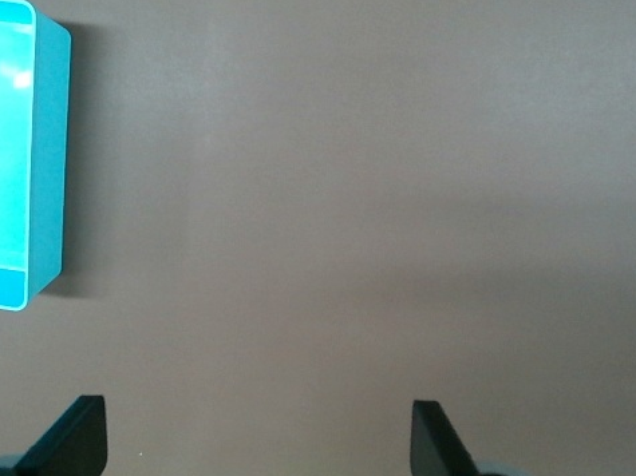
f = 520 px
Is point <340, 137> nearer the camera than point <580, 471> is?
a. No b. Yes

b

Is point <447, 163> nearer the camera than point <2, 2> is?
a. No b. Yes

a

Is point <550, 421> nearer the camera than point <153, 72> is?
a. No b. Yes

a

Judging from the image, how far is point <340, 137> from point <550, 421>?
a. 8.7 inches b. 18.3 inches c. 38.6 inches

b

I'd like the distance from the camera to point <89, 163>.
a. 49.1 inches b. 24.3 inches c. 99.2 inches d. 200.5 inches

b

